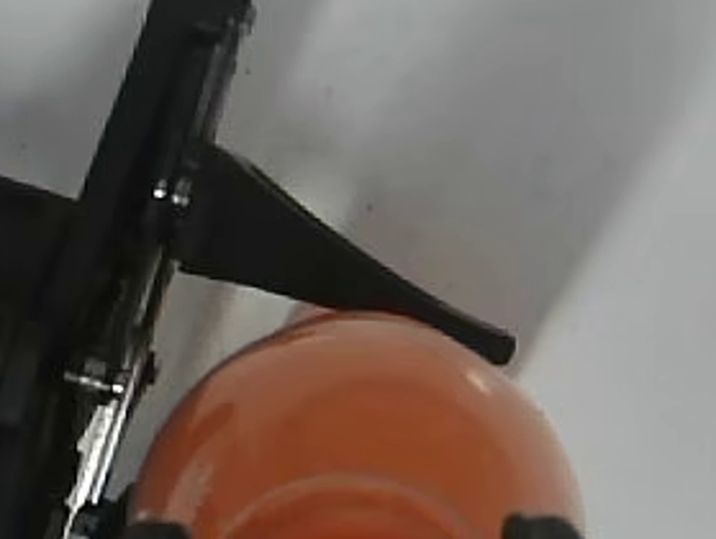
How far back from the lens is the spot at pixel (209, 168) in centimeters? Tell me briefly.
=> 24.5 cm or so.
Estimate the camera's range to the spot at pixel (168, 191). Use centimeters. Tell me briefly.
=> Estimated at 24.6 cm.
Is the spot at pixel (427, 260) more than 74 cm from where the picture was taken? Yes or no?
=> no
